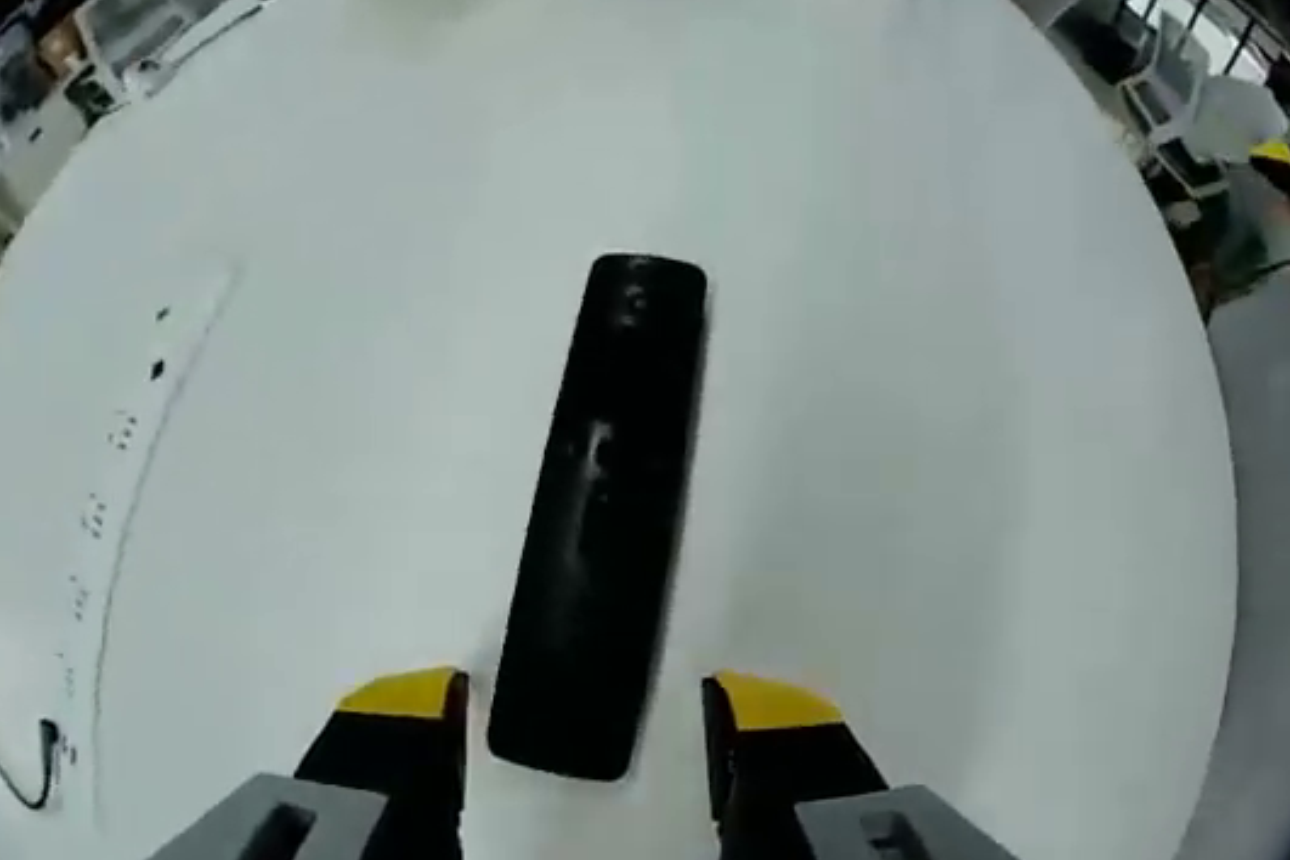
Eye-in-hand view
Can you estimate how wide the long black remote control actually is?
3.8 cm
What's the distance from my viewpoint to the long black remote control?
11.7 cm
